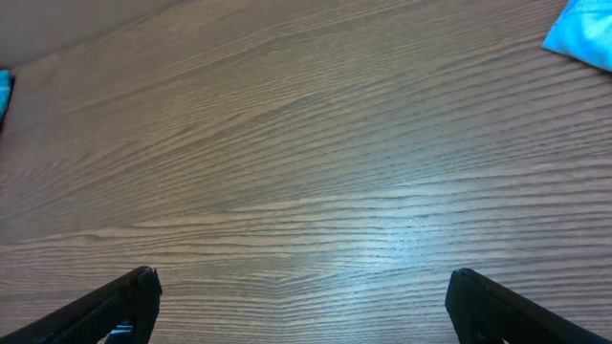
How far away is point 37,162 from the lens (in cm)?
49.5

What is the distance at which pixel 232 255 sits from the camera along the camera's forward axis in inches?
12.41

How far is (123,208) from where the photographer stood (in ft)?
1.29

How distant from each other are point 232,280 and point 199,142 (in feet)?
0.57

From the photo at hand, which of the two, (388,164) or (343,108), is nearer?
(388,164)

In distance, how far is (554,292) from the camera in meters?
0.22

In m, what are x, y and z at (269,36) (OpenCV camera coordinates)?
(-0.045, -0.176, 0.407)

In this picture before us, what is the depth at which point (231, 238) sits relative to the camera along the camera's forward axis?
0.32m

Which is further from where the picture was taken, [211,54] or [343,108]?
[211,54]

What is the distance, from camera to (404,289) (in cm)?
25.0

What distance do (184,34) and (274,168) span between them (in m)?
0.29

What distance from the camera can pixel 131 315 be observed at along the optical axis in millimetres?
80

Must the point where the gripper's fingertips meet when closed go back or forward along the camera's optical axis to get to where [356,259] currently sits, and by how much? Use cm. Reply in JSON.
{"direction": "forward", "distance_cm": 17.7}

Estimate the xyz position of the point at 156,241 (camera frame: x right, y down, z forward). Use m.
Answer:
(-0.169, 0.081, 0.356)

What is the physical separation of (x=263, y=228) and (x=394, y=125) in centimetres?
16.5

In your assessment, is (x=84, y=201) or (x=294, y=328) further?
(x=84, y=201)

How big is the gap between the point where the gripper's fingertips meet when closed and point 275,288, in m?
0.21

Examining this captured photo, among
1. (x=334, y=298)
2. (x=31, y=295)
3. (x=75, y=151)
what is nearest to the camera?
(x=334, y=298)

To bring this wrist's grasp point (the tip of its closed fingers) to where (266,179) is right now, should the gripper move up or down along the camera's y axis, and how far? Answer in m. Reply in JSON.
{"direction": "up", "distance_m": 0.026}

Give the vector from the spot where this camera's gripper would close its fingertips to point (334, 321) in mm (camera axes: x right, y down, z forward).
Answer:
(26, 92, 165)

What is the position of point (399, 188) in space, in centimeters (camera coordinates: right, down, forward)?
(8.7, 1.6, 27.9)

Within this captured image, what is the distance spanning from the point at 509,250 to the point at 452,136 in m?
0.10

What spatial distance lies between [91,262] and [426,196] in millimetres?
395

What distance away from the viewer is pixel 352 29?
36.2 centimetres

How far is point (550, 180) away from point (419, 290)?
134 millimetres

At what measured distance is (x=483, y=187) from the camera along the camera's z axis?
0.837ft

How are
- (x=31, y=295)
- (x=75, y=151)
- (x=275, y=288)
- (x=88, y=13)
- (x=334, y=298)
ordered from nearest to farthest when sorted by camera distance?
(x=334, y=298) < (x=275, y=288) < (x=31, y=295) < (x=75, y=151) < (x=88, y=13)
